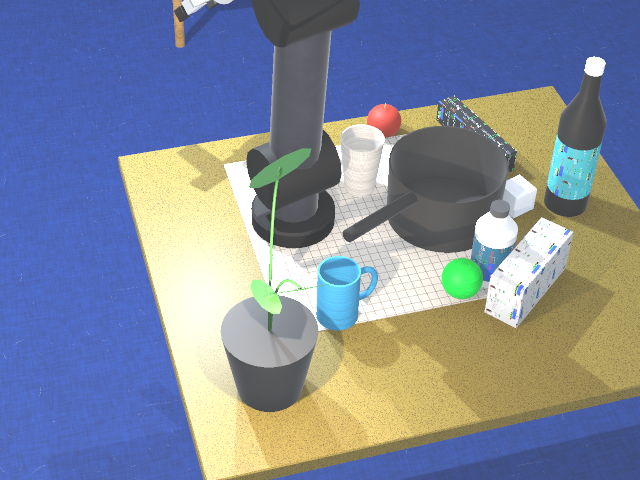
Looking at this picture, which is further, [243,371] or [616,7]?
[616,7]

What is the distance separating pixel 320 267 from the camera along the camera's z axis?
1.928 m

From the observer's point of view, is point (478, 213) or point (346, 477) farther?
point (346, 477)

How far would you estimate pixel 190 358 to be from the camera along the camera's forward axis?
1918 millimetres

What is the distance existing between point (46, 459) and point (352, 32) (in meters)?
1.755

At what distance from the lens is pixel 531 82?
12.078 feet

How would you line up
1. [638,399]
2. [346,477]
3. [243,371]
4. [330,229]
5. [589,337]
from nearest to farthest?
1. [243,371]
2. [589,337]
3. [330,229]
4. [346,477]
5. [638,399]

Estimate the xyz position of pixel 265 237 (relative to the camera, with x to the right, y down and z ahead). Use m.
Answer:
(-0.092, -0.004, 2.097)

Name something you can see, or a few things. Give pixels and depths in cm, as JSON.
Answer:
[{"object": "ball", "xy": [462, 278], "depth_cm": 197.5}, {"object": "box", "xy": [528, 272], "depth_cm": 195.0}]

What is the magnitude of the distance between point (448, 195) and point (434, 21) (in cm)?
181.1

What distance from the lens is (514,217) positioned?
216.6 cm

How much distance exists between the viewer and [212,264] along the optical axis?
6.780 feet

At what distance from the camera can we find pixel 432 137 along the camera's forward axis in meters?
2.171

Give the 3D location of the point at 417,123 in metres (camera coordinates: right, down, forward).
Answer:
(0.183, -0.219, 2.350)

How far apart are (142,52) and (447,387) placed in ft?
7.017

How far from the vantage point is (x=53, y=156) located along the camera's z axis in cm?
338.6

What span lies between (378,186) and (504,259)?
1.036ft

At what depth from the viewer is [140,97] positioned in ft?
11.757
